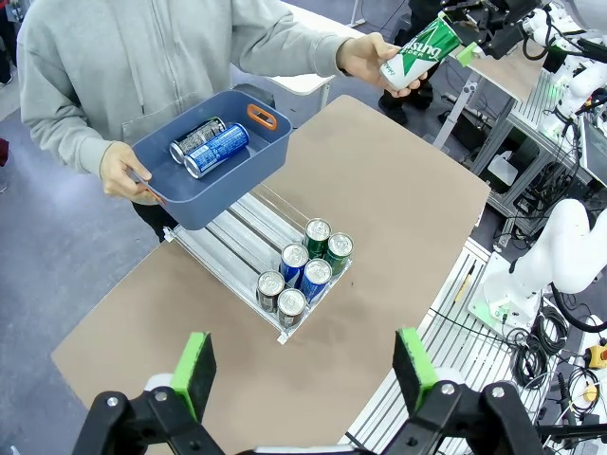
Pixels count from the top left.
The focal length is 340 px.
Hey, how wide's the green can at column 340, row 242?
About 4.7 centimetres across.
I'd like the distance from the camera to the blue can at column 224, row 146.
Around 62.9 centimetres.
